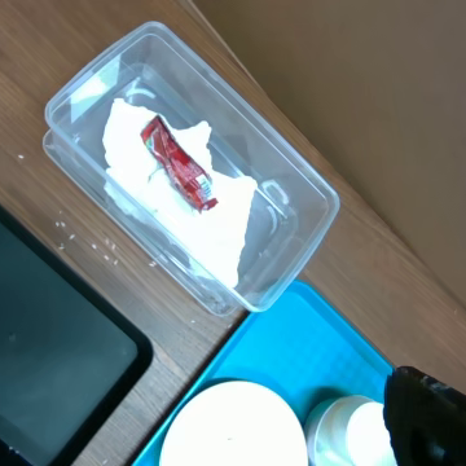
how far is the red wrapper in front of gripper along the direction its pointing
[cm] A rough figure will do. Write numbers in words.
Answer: Forty-four centimetres
